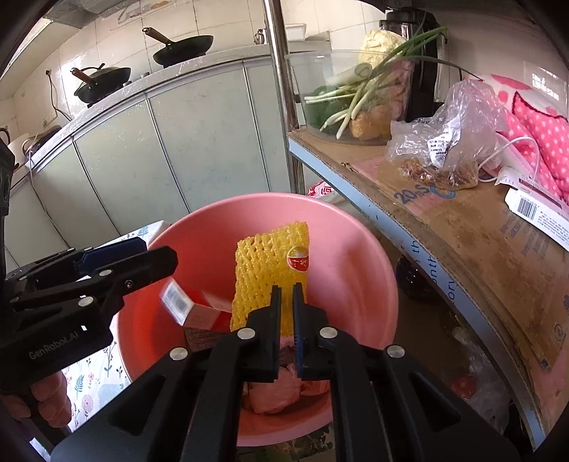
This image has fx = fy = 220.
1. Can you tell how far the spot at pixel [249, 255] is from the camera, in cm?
around 15.5 cm
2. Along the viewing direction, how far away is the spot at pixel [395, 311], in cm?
around 11.6 cm
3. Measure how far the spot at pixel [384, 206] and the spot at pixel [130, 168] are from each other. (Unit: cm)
around 95.0 cm
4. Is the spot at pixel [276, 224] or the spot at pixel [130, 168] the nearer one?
the spot at pixel [276, 224]
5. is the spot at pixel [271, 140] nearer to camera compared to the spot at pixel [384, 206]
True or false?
false
